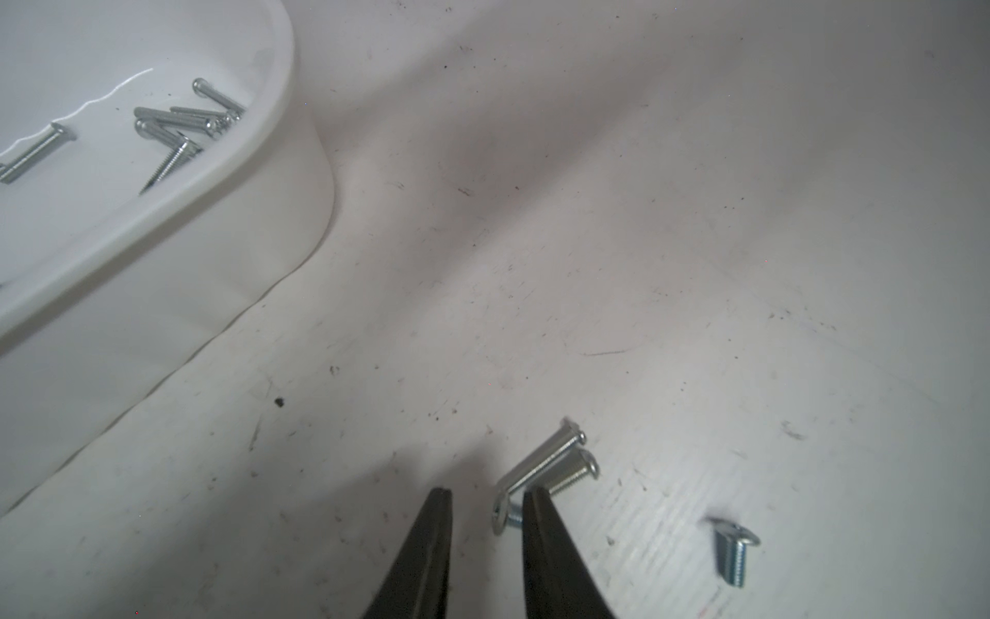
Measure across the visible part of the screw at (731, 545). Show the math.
Real size ≈ 1.5 cm
Opposite edges: (722, 571), (740, 525)
Apparent size = √((740 − 722)² + (571 − 525)²) = 49 px
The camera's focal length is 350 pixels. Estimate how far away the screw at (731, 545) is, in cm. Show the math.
Depth = focal length × real size ÷ apparent size = 350 × 1.5 ÷ 49 = 10.7 cm
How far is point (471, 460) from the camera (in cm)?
12.2
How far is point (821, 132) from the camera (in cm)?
18.1
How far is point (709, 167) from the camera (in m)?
0.171
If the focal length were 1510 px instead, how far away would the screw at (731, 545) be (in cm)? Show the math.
Depth = focal length × real size ÷ apparent size = 1510 × 1.5 ÷ 49 = 46.2 cm
